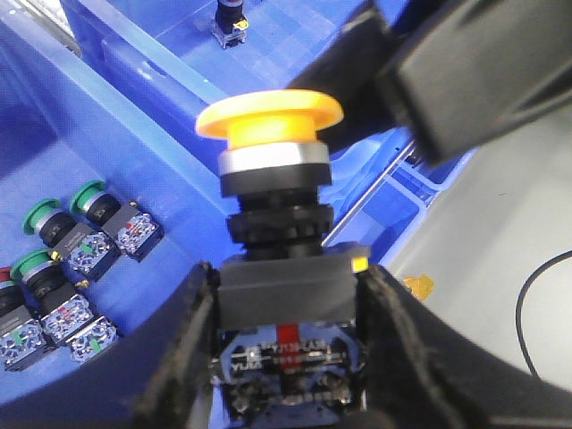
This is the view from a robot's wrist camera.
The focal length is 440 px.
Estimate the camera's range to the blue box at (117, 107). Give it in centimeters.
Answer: About 28.3 cm
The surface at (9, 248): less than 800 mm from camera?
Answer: Yes
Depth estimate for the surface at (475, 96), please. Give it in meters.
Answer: About 0.084 m
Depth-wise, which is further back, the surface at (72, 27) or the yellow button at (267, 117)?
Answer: The surface at (72, 27)
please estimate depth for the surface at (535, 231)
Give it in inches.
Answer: About 54.8 in
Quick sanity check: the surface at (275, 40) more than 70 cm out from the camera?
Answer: No
